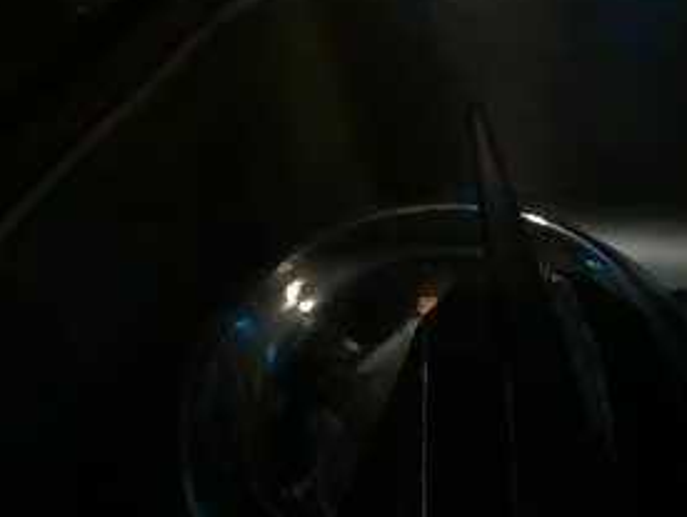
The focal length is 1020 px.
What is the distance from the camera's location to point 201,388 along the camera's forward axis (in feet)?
1.23

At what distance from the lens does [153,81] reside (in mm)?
469

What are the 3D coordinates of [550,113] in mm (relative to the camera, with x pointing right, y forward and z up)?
(110, 530, 77)

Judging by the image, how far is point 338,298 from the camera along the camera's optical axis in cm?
40.8

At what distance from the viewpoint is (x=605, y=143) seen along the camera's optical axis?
0.53 meters

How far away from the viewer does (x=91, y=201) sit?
43.3cm

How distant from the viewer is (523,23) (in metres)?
0.51

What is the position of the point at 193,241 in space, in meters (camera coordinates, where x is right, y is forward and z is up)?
(-0.069, 0.484, 0.009)

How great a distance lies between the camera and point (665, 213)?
1.755ft

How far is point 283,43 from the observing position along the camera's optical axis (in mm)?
539

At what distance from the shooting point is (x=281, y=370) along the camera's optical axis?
15.71 inches

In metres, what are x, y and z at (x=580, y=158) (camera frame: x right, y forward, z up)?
(0.127, 0.537, 0.054)
